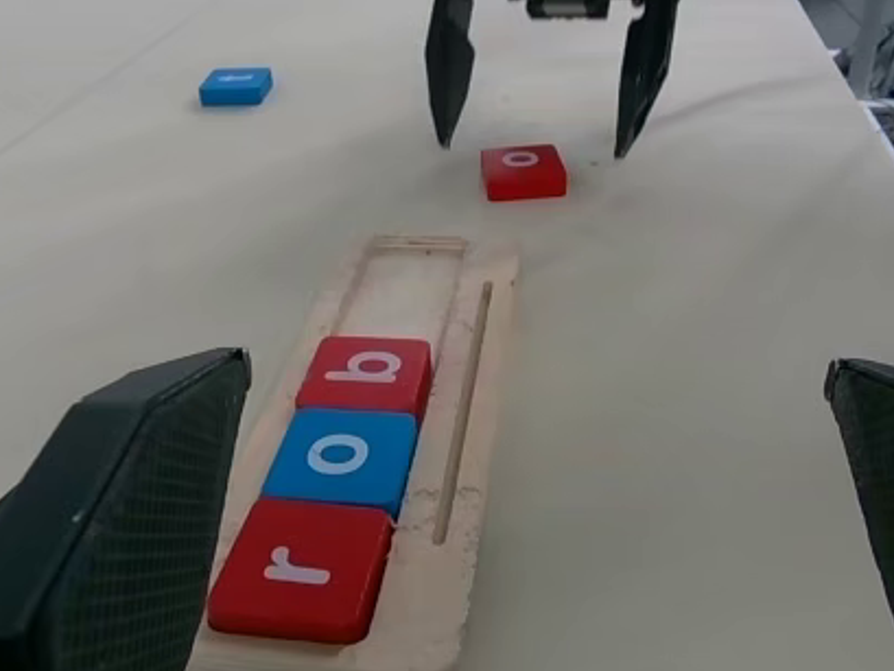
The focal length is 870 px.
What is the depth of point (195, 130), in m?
0.40
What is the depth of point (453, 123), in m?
0.35
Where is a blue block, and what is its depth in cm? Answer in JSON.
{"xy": [339, 455], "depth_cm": 19.3}
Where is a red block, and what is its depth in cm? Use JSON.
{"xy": [300, 575], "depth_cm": 16.4}
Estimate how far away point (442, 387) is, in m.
0.22
